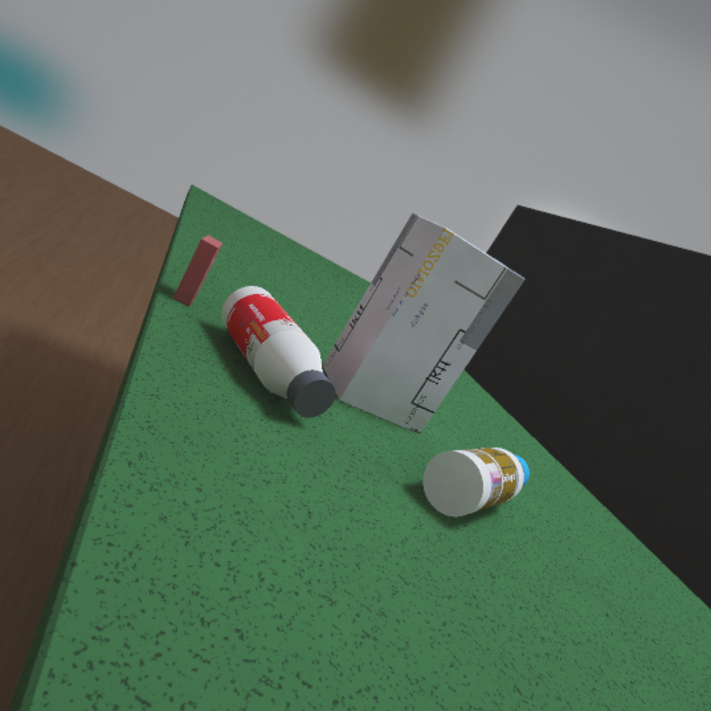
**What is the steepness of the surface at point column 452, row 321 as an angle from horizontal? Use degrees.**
90

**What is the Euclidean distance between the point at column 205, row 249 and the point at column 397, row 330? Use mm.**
171

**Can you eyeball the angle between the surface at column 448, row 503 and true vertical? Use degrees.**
0

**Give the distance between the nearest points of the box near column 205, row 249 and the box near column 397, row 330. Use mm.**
132

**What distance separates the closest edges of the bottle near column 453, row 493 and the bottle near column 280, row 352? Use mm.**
78

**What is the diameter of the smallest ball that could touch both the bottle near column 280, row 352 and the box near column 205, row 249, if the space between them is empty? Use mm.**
32

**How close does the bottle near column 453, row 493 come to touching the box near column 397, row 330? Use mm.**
59

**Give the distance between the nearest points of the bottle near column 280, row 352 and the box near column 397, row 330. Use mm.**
50

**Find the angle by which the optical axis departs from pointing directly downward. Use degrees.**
77

